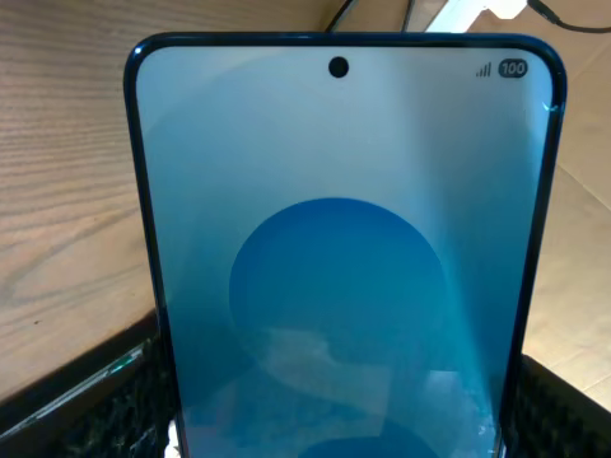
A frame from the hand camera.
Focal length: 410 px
For pixel (x=85, y=167) and pixel (x=31, y=155), whose distance to the camera is larger?
Options: pixel (x=31, y=155) | pixel (x=85, y=167)
pixel (x=85, y=167)
Give me the range from the camera to pixel (x=102, y=305).
Options: 34 cm | 58 cm | 11 cm | 19 cm
34 cm
Which one is farther, camera-wise: pixel (x=98, y=155) or pixel (x=513, y=302)?
Options: pixel (x=98, y=155) | pixel (x=513, y=302)
pixel (x=98, y=155)
How far is pixel (x=194, y=65) from me, looking through this camera?
Options: 14 cm | 3 cm | 7 cm | 30 cm
7 cm
